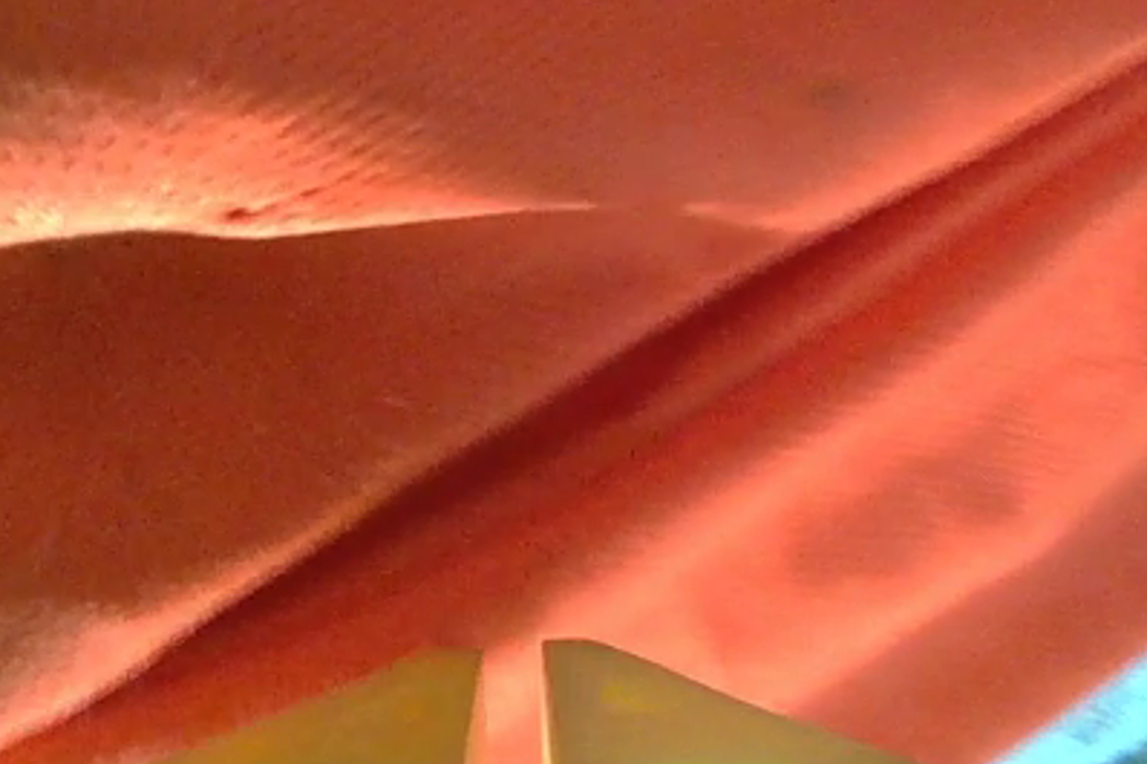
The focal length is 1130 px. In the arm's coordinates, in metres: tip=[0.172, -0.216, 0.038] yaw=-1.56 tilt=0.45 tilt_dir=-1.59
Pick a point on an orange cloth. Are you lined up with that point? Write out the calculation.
Orange cloth: at (427, 30)
Spot straight below the gripper: (424, 559)
Offset right in the picture ≈ 0.000 m
Offset up in the picture ≈ 0.053 m
Picture right, in the arm's axes = (cos(yaw), sin(yaw)) = (cos(-1.56), sin(-1.56)) = (0.011, -1.000)
Picture up, in the arm's axes = (-sin(yaw), cos(yaw)) = (1.000, 0.011)
Move = offset right × picture right + offset up × picture up = 0.000 × (0.011, -1.000) + 0.053 × (1.000, 0.011) = (0.053, 0.001) m
Goal = tip + move = (0.172, -0.216) + (0.053, 0.001) = (0.225, -0.215) m
Length of the move = √(0.053² + 0.001²) = 0.053 m
Lined up (within 0.02 m)? 0.053 ≥ 0.02, so no
